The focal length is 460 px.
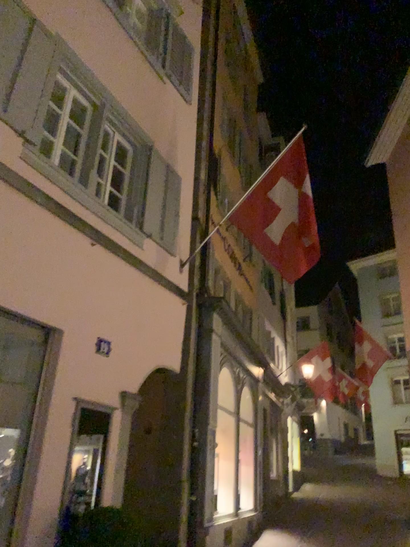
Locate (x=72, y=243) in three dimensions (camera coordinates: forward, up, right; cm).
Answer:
(434, 23, -125)

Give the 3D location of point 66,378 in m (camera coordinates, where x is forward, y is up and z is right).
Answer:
(3.99, -0.96, -1.20)

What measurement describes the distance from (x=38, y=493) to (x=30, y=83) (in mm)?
3443

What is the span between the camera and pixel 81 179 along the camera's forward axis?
186 inches

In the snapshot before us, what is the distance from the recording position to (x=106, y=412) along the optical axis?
4.40m

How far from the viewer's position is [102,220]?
4.77 m

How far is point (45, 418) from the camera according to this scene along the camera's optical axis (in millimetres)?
3758

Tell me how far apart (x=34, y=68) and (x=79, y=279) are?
6.45 feet

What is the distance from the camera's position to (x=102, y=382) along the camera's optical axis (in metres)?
4.41

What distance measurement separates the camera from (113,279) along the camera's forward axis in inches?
189

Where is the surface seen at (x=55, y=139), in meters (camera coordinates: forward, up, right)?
(4.34, 1.22, -1.41)

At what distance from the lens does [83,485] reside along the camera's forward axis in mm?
3980

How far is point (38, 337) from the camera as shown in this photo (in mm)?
4105

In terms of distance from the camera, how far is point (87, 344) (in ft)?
14.1
